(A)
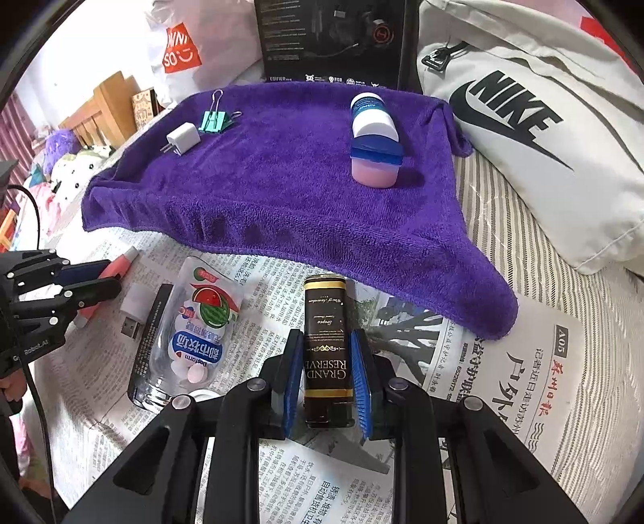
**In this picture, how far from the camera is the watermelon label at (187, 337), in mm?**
96 millimetres

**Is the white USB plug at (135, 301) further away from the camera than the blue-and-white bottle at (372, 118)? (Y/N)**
N

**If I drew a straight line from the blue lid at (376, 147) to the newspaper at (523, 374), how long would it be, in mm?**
167 millimetres

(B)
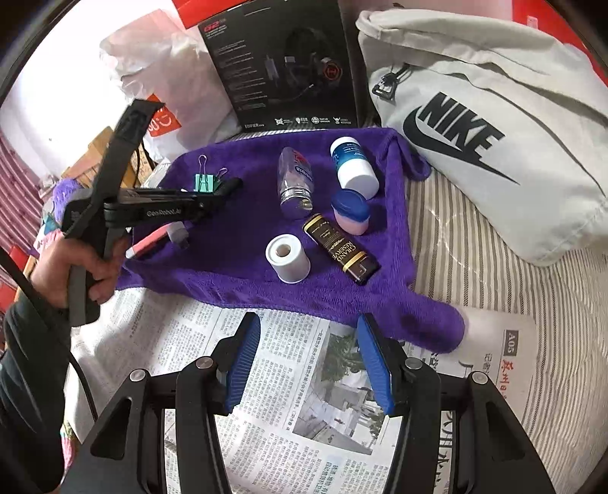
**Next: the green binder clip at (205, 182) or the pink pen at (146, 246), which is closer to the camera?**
the pink pen

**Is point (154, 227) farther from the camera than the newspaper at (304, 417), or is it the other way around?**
point (154, 227)

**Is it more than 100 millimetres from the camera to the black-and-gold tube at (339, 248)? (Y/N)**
Y

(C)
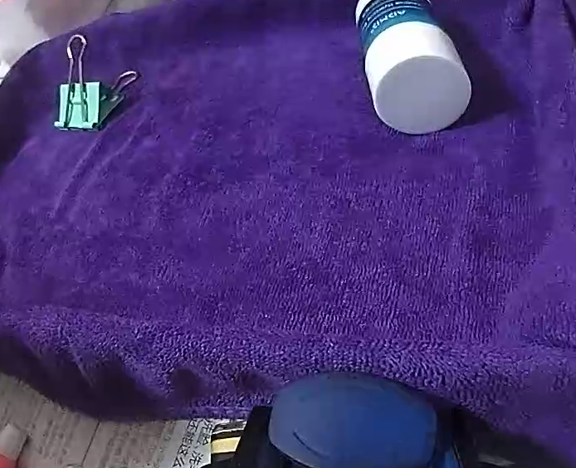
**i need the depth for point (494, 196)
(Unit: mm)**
155 millimetres

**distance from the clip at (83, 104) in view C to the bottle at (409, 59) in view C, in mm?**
185 millimetres

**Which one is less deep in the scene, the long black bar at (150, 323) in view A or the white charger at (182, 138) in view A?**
the long black bar

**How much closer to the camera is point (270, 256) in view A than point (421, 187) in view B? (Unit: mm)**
78 millimetres

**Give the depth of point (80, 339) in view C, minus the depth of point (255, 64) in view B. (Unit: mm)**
-112 millimetres

